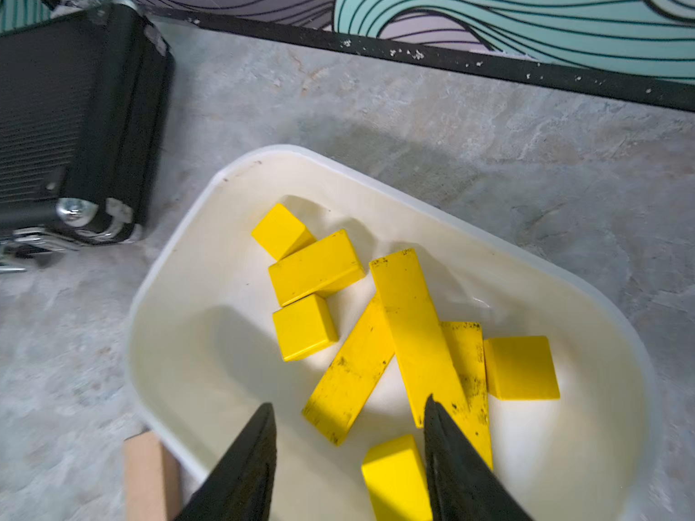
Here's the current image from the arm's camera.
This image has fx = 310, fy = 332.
Is the pixel column number of the black case at pixel (33, 109) higher than that of the image's centre column?
no
If a wipe transition reveals the image starting from the right edge, is the gripper revealed after or before the black strip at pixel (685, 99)?
after
